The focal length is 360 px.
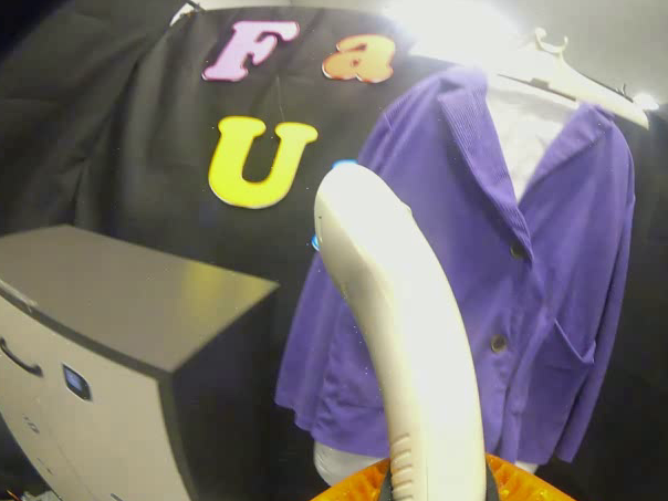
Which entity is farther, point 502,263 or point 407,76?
point 407,76

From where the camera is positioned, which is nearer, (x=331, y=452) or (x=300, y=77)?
(x=331, y=452)

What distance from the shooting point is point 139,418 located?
273 mm

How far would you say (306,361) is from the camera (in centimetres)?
46.7

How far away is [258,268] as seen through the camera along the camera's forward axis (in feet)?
3.488

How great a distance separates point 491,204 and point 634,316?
0.686m

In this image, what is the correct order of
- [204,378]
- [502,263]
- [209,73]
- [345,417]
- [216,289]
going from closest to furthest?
[204,378] < [502,263] < [345,417] < [216,289] < [209,73]

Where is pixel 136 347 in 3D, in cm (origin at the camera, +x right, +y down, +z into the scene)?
(-18.4, 8.6, 28.2)

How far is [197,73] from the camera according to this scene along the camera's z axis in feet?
3.388

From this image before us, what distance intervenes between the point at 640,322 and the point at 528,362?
0.589m

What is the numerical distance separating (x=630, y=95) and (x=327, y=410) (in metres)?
1.573

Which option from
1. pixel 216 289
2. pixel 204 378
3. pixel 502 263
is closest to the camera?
pixel 204 378

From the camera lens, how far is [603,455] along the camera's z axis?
22.04 inches

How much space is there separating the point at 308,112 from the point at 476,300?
91.2 cm

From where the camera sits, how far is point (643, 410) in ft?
1.667

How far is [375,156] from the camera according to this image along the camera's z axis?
1.455 ft

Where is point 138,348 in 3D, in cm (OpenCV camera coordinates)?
(-18.2, 8.8, 28.2)

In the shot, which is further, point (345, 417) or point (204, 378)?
point (345, 417)

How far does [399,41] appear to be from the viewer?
105.3 centimetres

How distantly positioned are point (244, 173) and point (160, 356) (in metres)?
0.871

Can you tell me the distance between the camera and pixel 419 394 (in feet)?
0.322

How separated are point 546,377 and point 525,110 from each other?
0.410m

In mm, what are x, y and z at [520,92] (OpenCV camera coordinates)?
(230, -262, 408)
